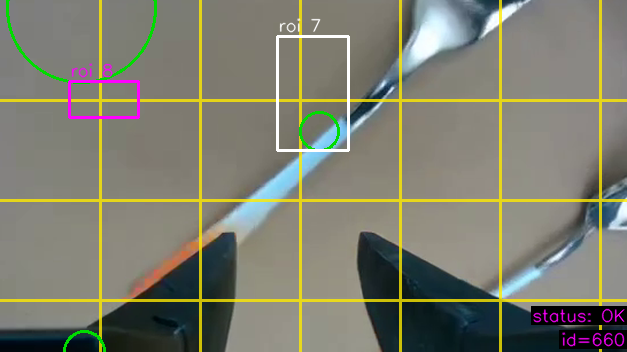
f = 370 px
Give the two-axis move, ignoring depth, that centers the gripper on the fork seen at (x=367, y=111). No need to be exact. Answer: right: 2 cm, up: 4 cm
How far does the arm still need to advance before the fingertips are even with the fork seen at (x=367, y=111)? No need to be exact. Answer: 2 cm
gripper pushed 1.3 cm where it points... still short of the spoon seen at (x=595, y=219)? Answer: yes
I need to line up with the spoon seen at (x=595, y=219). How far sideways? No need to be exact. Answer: right: 11 cm
